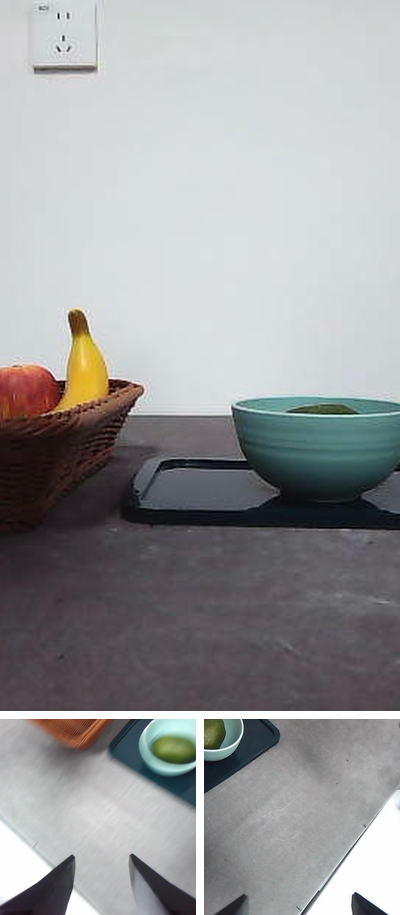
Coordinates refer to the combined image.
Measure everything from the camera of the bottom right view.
If I want the jaws centered on the dull green avocado at [207, 733] vertically in the wrist view, how far up or down do I go? 0.105 m up
left/right distance from the fingertips to the dull green avocado at [207, 733] 0.159 m to the left
Distance from the jaw tips to the dull green avocado at [207, 733] along the approach axis? around 0.335 m
